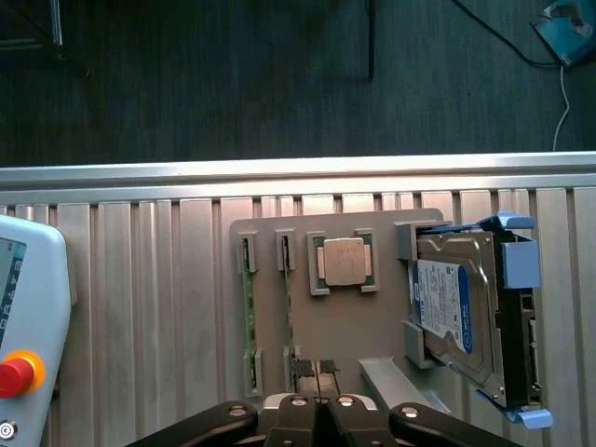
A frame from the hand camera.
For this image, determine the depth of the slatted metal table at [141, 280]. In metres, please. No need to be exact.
0.35 m

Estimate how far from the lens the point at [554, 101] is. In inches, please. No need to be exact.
51 in

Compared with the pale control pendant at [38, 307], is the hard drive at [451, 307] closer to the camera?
yes

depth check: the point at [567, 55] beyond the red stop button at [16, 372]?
yes

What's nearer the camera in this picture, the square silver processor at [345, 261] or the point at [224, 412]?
the point at [224, 412]

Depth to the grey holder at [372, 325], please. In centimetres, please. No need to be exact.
35 cm

